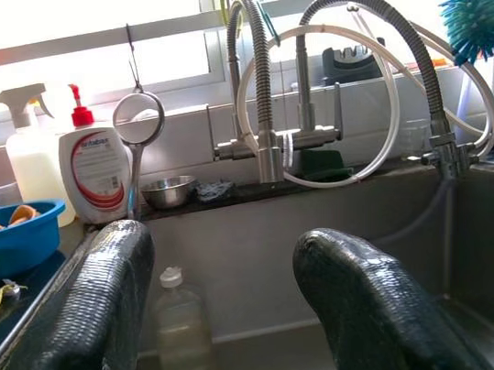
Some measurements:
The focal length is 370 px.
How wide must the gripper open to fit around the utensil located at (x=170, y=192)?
About 74 millimetres across.
